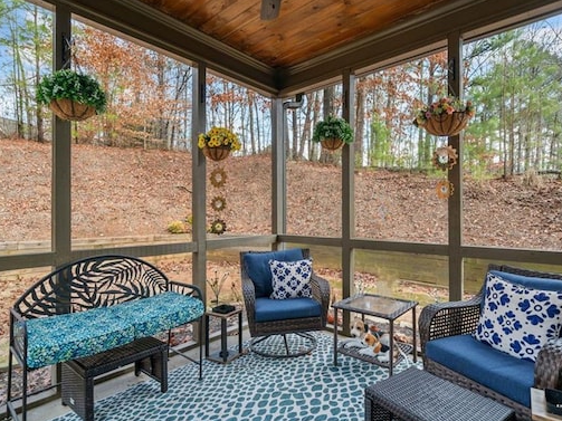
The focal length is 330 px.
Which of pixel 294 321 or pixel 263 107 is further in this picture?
pixel 263 107

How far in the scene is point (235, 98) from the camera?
3977mm

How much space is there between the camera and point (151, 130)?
124 inches

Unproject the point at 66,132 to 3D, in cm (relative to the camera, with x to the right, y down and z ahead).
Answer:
(-164, -60, 261)

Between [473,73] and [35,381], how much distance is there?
4341mm

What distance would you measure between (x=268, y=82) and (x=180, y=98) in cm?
130

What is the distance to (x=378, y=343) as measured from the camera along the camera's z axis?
3.03 metres

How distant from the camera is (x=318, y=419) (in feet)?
7.30

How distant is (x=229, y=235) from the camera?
388 centimetres

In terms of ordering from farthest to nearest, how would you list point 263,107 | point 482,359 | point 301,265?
point 263,107 > point 301,265 > point 482,359

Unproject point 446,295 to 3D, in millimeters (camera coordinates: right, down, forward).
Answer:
(1525, 780, 3029)

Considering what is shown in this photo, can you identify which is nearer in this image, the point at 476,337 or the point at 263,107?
the point at 476,337

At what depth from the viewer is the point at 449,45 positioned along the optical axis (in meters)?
2.91

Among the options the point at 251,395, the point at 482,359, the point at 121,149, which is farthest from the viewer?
the point at 121,149

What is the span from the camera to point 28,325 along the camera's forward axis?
90.5 inches

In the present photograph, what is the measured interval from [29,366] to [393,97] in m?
3.68

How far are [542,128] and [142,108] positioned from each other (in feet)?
11.2

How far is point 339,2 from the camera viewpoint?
9.48 ft

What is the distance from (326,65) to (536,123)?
2.20 meters

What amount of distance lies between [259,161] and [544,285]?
3.09 metres

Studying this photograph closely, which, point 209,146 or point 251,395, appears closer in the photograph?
point 251,395

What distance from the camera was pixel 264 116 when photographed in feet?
14.1

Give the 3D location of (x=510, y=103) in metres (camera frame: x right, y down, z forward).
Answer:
(1.92, -0.90, 2.71)
